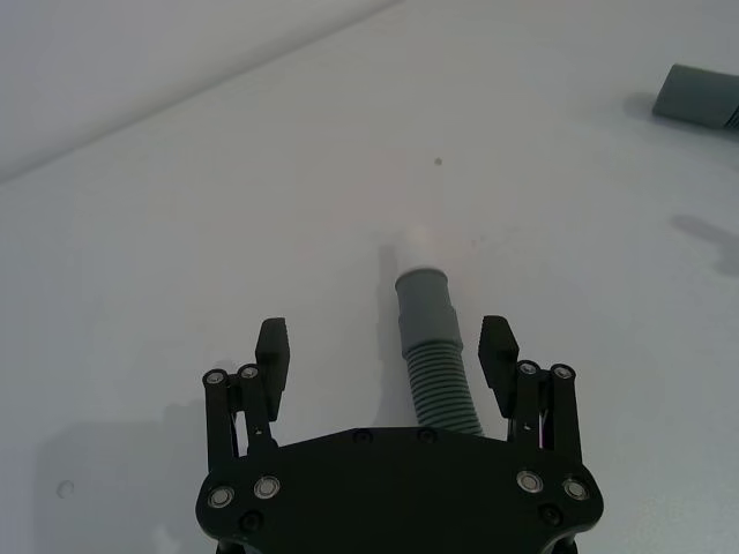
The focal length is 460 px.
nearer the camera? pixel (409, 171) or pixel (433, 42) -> pixel (409, 171)
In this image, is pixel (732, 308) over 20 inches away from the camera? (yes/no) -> No
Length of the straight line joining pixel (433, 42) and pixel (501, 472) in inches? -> 14.9
